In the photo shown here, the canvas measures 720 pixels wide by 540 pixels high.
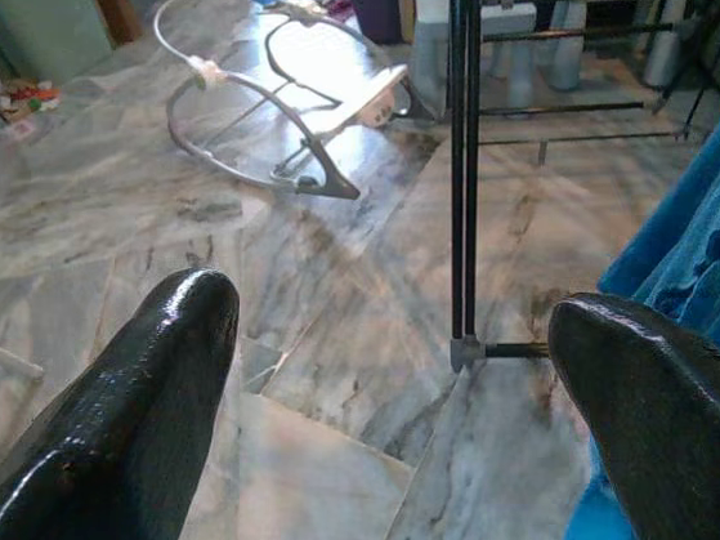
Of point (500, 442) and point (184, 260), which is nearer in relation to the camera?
point (500, 442)

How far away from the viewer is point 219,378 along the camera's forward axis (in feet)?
0.312

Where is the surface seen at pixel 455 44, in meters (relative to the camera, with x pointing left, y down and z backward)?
(-0.129, -0.306, -0.703)

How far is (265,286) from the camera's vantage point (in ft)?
3.634

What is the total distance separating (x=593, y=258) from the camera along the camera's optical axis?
1.050 meters

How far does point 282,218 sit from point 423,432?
63.0 centimetres

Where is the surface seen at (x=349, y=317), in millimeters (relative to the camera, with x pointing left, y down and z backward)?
(21, 94, -1025)

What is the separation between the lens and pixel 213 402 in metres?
0.092

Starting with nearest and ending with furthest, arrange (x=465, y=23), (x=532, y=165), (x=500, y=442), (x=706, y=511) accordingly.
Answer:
(x=706, y=511)
(x=465, y=23)
(x=500, y=442)
(x=532, y=165)

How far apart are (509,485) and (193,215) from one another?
3.104ft

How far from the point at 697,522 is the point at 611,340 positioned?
0.094 feet

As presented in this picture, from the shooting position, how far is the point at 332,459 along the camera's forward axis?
83.7cm

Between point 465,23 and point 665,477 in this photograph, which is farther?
point 465,23

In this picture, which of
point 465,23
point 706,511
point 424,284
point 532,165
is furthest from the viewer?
point 532,165

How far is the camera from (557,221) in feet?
3.719

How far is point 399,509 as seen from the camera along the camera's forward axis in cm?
77.4

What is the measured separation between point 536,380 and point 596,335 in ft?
2.819

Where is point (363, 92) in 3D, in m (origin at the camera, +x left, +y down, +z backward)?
(-0.009, -0.430, -1.257)

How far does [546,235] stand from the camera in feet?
3.644

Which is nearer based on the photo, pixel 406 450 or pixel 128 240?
pixel 406 450

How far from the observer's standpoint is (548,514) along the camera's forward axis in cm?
74.4

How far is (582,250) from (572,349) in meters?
1.060

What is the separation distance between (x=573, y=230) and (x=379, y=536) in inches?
29.01
